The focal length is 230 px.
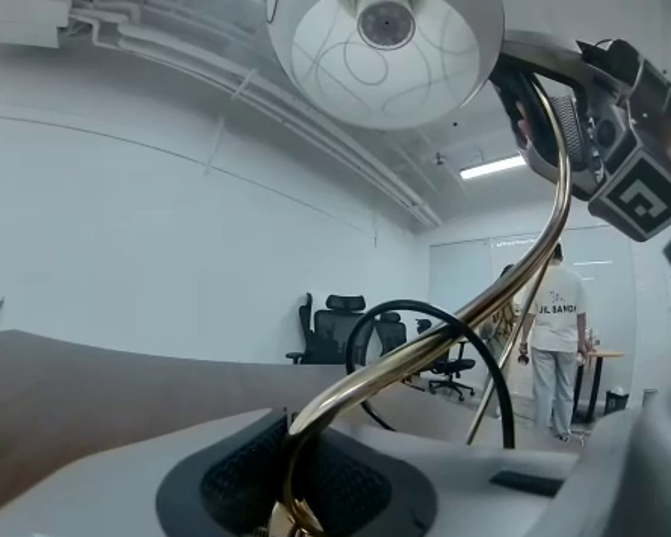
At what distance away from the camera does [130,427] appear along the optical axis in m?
0.17

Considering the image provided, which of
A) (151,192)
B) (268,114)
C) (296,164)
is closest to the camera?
(151,192)

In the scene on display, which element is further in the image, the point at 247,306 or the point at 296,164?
the point at 296,164

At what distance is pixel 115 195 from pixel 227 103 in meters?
1.38

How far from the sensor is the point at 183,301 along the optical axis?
1.43 m

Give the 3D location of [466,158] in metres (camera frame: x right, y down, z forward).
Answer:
(1.985, -1.653, 3.163)

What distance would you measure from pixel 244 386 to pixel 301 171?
2370mm

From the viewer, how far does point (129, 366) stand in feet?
1.12

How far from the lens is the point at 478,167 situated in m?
2.42

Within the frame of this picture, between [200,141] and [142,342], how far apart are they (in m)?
1.69

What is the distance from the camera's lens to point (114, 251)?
3.619ft

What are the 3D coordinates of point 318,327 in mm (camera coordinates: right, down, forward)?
(-140, 499, 1886)

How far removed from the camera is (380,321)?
284.2cm

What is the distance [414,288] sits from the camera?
3.93 metres

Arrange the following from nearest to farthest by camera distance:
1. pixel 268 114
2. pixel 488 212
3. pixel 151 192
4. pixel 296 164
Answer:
pixel 151 192, pixel 268 114, pixel 296 164, pixel 488 212

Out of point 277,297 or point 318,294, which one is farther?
point 318,294

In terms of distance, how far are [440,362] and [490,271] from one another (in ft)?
5.07

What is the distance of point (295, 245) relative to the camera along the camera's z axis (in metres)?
2.22

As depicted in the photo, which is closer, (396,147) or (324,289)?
(324,289)

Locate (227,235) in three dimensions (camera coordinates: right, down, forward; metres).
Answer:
(-0.873, -0.287, 1.727)

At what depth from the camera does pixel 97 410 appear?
0.552ft

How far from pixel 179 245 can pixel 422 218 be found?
11.105 ft

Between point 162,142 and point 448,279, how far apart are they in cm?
401.4
